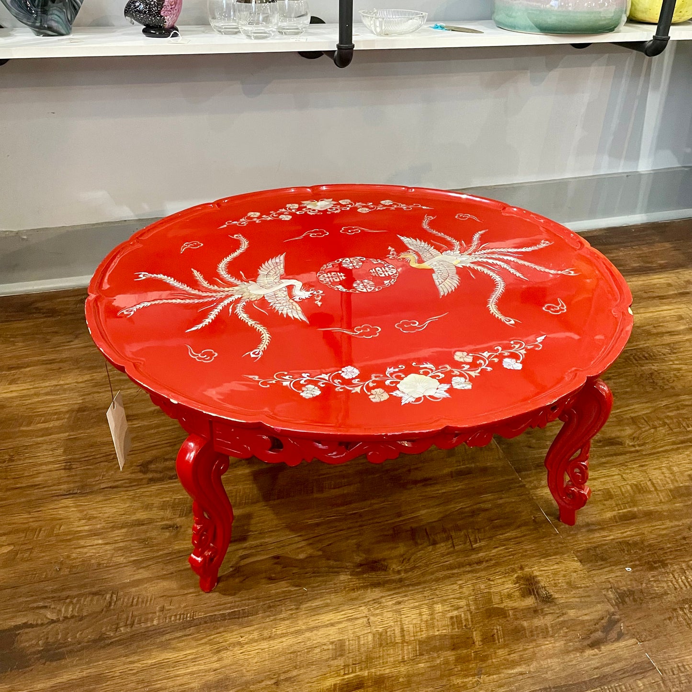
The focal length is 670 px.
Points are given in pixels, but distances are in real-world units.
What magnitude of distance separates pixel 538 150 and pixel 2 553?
6.69 ft

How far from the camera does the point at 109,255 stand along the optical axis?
54.6 inches

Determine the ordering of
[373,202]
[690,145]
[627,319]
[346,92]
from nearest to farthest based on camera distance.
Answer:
[627,319]
[373,202]
[346,92]
[690,145]

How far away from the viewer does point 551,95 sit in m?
2.27

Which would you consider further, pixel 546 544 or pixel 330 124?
pixel 330 124

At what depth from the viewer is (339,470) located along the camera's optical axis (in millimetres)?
1504

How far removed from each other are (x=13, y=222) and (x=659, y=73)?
2226mm

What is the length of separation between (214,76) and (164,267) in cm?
88

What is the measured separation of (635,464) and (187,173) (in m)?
1.52

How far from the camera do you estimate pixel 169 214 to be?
2178 mm

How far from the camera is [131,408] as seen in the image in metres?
1.68

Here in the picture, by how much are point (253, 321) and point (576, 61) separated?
1.68 meters

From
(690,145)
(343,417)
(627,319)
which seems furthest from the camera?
(690,145)

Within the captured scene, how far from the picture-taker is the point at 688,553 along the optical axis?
1.31m

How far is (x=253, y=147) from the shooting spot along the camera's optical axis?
82.4 inches

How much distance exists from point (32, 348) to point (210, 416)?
114 centimetres

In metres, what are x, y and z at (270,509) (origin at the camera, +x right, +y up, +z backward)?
(-0.16, -0.34, -1.39)

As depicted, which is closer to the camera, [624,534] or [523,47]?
[624,534]

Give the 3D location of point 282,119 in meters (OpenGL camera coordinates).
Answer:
(-0.20, 0.70, -2.07)

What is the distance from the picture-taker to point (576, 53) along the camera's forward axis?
2.22 meters

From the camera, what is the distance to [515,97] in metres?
2.23

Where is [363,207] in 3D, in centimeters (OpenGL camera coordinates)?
(4, 34, -164)
